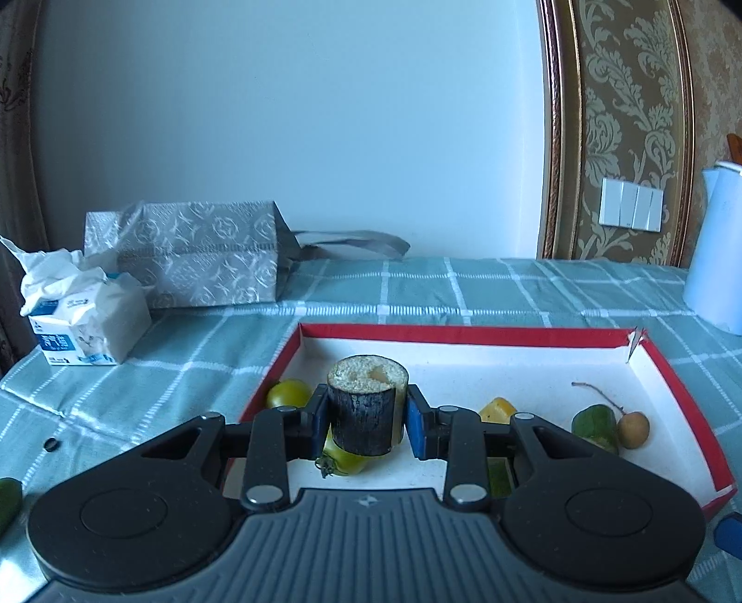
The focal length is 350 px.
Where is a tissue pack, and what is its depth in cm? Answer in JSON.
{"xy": [83, 320], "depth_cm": 25.7}
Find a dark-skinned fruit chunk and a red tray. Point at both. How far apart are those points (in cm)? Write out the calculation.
Dark-skinned fruit chunk: at (367, 408), depth ~ 12.3 cm
Red tray: at (463, 335), depth ~ 27.7 cm
Offset in the image plane ~ 8.1 cm
Depth offset = 27.7 - 12.3 = 15.4 cm
Distance = sqrt(offset in the image plane**2 + depth offset**2) = sqrt(8.1**2 + 15.4**2) = 17.4 cm
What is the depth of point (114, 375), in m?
0.27
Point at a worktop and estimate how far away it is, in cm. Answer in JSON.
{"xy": [139, 394], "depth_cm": 25.3}
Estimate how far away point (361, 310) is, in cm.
37.3
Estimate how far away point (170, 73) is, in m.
0.51
